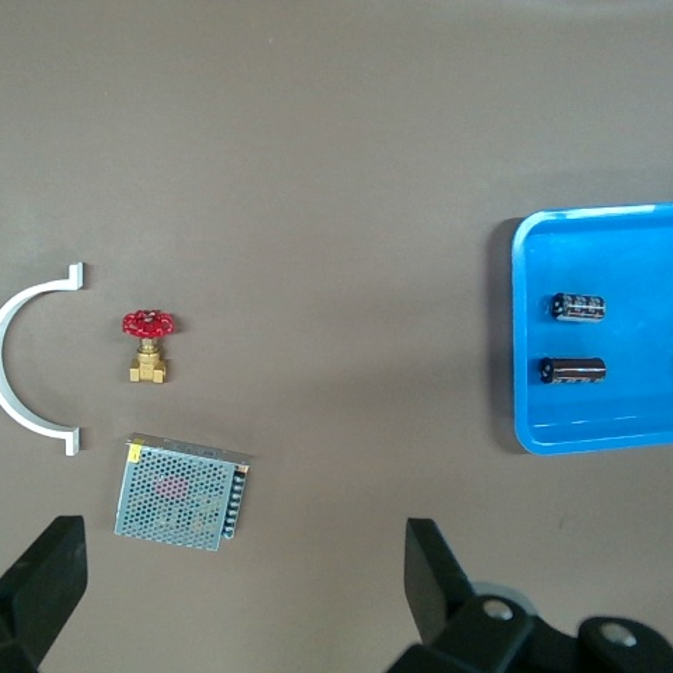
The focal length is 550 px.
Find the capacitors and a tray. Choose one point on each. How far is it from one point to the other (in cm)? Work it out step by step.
Capacitors: pixel (572, 369), depth ≈ 58.3 cm
Tray: pixel (525, 337), depth ≈ 57.2 cm
Difference in the image plane ≈ 6.7 cm
Depth difference = 58.3 − 57.2 = 1.1 cm
Total distance = √(difference in the image plane² + depth difference²) = √(6.7² + 1.1²) = 6.8 cm
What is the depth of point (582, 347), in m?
0.612
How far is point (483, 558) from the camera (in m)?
0.634
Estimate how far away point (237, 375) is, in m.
0.588
